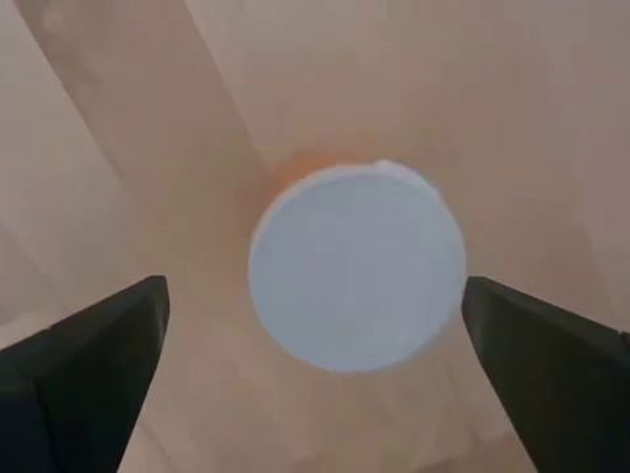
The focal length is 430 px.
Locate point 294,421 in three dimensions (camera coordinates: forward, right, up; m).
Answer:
(0.173, -0.009, -0.075)

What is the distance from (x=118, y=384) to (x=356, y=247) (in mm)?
56

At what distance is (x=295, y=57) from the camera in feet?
0.447

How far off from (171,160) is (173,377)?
84mm

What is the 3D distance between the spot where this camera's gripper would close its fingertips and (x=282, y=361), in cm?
6.4

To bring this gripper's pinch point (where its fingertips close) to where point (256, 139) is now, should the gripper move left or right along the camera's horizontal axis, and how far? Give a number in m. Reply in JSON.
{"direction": "left", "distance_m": 0.020}

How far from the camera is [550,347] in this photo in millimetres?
80

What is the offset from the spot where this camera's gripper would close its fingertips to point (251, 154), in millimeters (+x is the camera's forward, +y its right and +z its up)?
(33, -21, 46)

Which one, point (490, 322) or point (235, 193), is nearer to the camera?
point (490, 322)

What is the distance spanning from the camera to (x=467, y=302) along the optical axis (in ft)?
0.357

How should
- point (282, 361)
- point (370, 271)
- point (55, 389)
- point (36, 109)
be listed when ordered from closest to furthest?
point (55, 389) < point (370, 271) < point (36, 109) < point (282, 361)

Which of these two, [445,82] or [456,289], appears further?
[445,82]

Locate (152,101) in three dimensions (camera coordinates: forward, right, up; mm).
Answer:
(135, -53, 44)

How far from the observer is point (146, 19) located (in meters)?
0.128

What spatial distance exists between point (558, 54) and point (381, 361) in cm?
11.8

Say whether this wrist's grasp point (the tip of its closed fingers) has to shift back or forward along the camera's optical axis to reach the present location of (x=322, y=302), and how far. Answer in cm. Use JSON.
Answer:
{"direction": "back", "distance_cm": 2.1}

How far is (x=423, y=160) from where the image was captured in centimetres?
14.9

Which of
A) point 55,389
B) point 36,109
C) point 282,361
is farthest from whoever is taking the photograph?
point 282,361

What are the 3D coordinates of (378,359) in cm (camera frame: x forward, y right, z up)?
(9.2, 1.3, -2.6)

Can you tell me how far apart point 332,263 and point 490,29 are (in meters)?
0.102

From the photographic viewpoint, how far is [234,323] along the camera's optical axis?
0.159 metres

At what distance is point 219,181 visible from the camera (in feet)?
0.473

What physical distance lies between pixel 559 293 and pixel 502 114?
7.1 cm

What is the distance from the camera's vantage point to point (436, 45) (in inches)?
5.50

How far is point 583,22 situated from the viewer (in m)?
0.142
